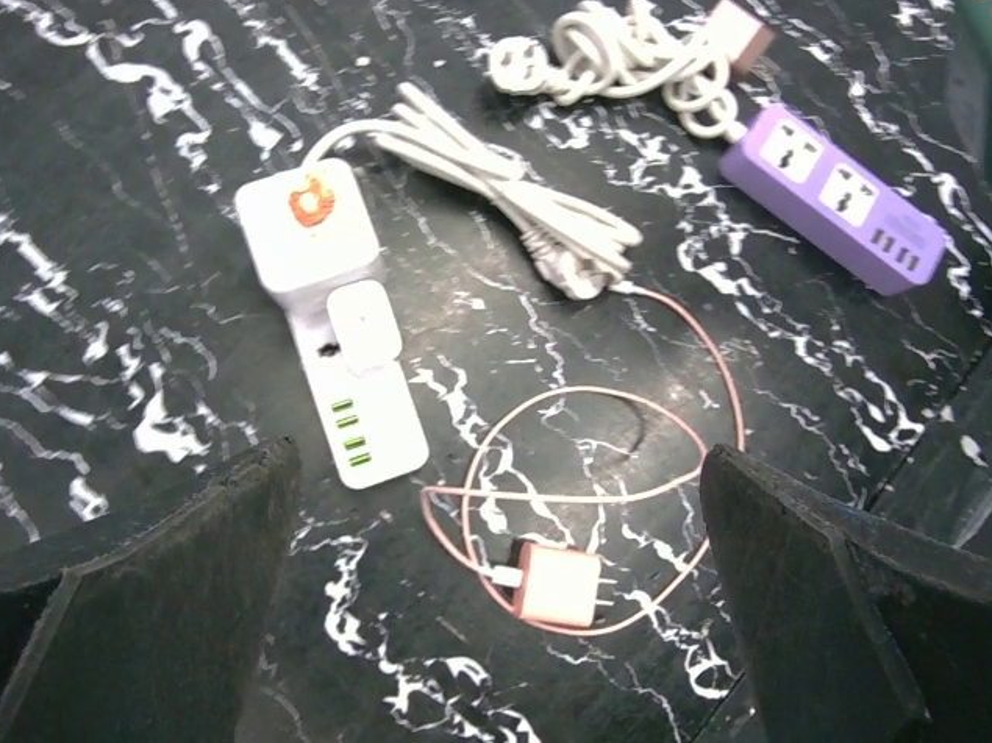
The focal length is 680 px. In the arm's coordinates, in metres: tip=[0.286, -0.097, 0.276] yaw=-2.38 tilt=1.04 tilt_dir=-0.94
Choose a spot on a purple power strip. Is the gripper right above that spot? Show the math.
Purple power strip: pixel (786, 166)
Going straight down, the gripper lands at: (416, 469)
Error right in the picture ≈ 0.239 m
Error up in the picture ≈ 0.198 m
Picture right, in the arm's axes = (cos(yaw), sin(yaw)) = (cos(-2.38), sin(-2.38)) = (-0.724, -0.690)
Picture up, in the arm's axes = (-sin(yaw), cos(yaw)) = (0.690, -0.724)
Move = error right × picture right + error up × picture up = 0.239 × (-0.724, -0.690) + 0.198 × (0.690, -0.724) = (-0.036, -0.308) m
Goal = tip + move = (0.286, -0.097) + (-0.036, -0.308) = (0.250, -0.405) m
Distance to move = √((-0.036)² + (-0.308)²) = 0.310 m
Lined up (within 0.02 m)? 0.310 ≥ 0.02, so no
